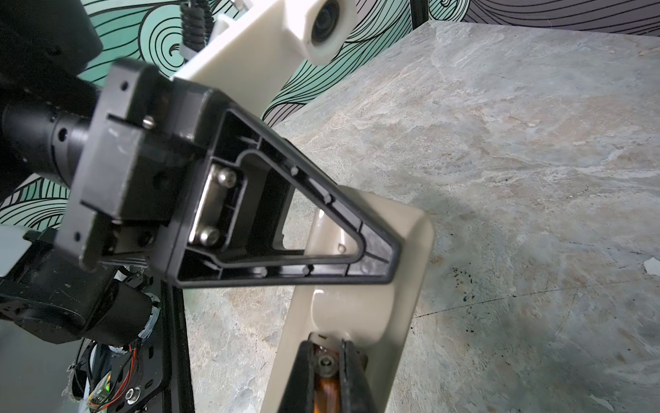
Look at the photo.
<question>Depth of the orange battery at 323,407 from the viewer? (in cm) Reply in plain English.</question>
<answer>The distance from the camera to the orange battery at 323,407 is 6.4 centimeters.</answer>
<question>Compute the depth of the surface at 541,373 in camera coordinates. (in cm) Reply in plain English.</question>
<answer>The surface at 541,373 appears at a camera distance of 19.0 centimeters.</answer>
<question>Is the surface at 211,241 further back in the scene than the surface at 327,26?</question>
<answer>no</answer>
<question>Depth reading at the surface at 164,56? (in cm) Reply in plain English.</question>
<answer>Looking through the camera, the surface at 164,56 is about 46.7 centimeters away.</answer>
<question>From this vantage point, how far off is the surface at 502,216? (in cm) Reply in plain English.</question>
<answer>The surface at 502,216 has a depth from the camera of 27.2 centimeters.</answer>
